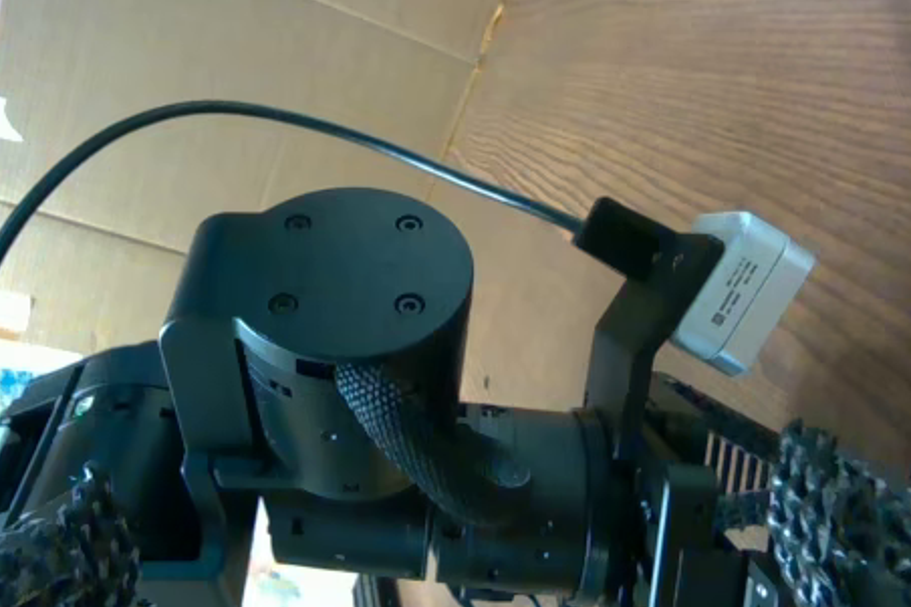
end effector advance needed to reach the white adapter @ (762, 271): 8.8 centimeters
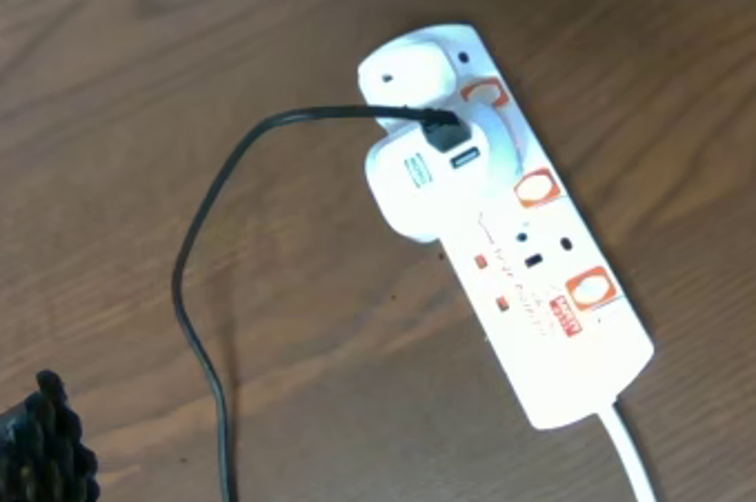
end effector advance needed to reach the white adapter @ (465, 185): 21.6 centimeters
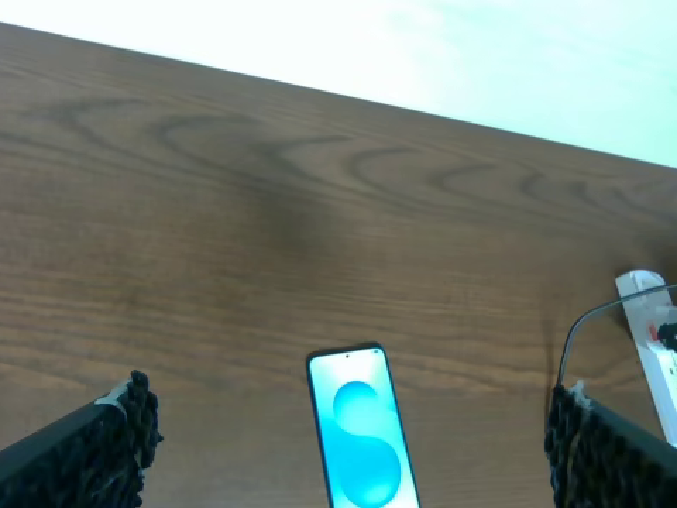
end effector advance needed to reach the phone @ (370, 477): 18.9 centimeters
